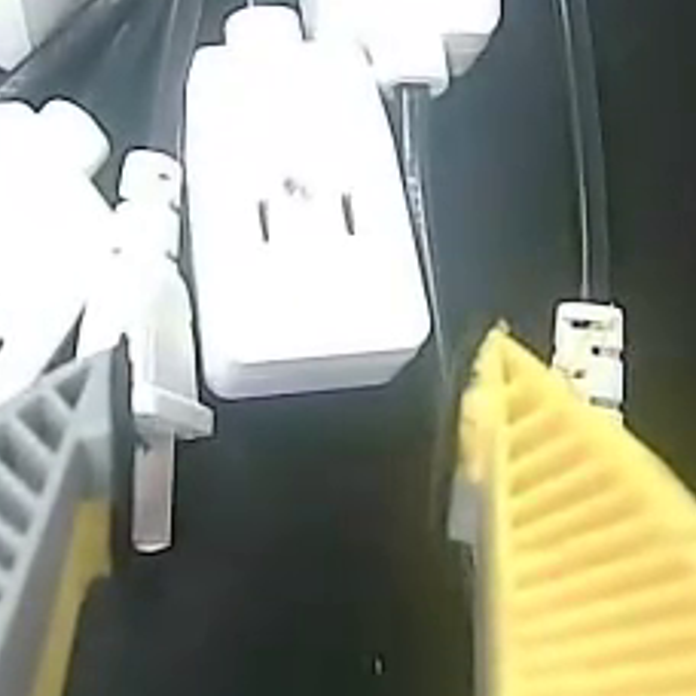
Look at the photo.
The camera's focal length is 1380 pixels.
Report the depth value at the sockets.
About 0.195 m.
Longest side of one of the sockets — how long?
About 0.059 m.
Determine the physical width of one of the sockets.
About 0.031 m.
